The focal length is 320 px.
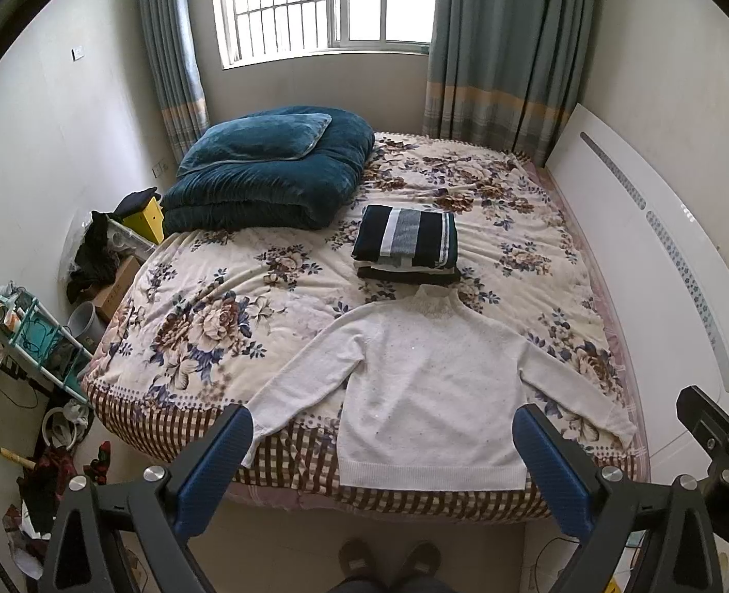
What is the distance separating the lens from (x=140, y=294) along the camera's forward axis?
42.77 inches

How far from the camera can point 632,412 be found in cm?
71.1

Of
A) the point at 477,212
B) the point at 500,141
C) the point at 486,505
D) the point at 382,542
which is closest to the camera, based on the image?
the point at 486,505

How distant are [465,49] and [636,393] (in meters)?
1.927

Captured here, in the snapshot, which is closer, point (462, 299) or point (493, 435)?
point (493, 435)

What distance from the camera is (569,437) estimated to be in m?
0.695

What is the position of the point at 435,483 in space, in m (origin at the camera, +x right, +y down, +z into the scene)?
(0.171, 0.453, 0.653)

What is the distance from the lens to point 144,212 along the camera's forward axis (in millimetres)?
1725

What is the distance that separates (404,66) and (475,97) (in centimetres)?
50.0

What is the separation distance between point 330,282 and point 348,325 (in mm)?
193

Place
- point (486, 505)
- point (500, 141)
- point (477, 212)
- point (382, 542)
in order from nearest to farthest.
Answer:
point (486, 505)
point (382, 542)
point (477, 212)
point (500, 141)

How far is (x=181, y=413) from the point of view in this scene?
2.501ft

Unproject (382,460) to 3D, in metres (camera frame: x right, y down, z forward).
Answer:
(0.043, 0.399, 0.691)

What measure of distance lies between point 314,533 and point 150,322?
101.5 cm

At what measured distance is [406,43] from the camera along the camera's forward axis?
1.588 meters

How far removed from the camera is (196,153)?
1.320m

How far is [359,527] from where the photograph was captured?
966 millimetres

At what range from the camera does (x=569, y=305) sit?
0.982 metres

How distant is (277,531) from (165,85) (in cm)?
294.3

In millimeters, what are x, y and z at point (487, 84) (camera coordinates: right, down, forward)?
(741, -1325, 1514)

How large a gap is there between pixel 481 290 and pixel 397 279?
0.298 meters
